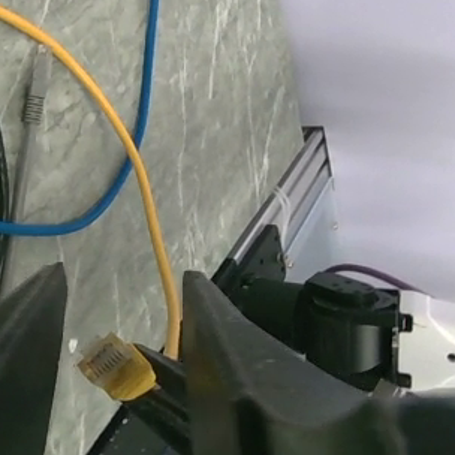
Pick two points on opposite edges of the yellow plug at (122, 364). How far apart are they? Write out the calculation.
Actual span ≈ 1.3 cm
Opposite edges: (100, 387), (136, 351)
Span in pixels = √((136 − 100)² + (387 − 351)²) = 51 px
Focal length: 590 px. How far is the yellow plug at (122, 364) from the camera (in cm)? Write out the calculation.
Depth = focal length × actual span / span in pixels = 590 × 1.3 / 51 = 15.0 cm
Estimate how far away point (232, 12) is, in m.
0.527
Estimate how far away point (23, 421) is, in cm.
9.9
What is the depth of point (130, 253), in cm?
41.5
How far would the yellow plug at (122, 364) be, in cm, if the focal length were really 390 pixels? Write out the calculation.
Depth = focal length × actual span / span in pixels = 390 × 1.3 / 51 = 9.9 cm
